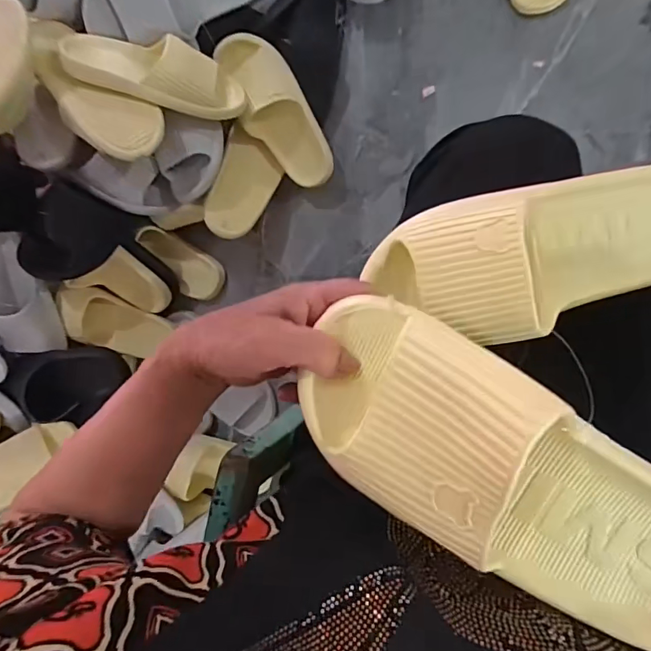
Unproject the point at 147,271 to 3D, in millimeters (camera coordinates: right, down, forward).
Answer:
(-314, -94, 789)

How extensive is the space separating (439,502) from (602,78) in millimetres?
826

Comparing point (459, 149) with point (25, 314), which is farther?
point (25, 314)

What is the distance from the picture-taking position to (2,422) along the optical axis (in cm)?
79.3

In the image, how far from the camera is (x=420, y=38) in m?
0.78

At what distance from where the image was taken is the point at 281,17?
2.371 feet

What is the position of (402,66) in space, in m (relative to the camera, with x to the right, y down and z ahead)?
(0.136, -0.452, 0.786)

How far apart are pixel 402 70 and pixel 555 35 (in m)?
0.25

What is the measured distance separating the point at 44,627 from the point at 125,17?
2.432ft

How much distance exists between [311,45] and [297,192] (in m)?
0.23

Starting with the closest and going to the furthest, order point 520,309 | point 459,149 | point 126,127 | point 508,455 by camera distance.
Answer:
point 508,455
point 520,309
point 459,149
point 126,127

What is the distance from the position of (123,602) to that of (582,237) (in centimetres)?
35.9

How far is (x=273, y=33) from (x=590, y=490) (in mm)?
758

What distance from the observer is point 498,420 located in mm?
189

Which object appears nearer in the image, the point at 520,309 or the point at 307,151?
the point at 520,309

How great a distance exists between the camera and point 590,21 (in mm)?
740

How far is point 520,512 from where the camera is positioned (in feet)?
0.78

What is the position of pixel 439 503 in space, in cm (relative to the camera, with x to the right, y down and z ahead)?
(5.6, 8.7, 21.7)

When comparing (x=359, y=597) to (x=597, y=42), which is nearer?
(x=359, y=597)

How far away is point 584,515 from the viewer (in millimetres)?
232

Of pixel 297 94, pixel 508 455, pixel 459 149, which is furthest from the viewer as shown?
pixel 297 94

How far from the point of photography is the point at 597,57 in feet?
2.43

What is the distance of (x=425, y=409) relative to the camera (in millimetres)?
214
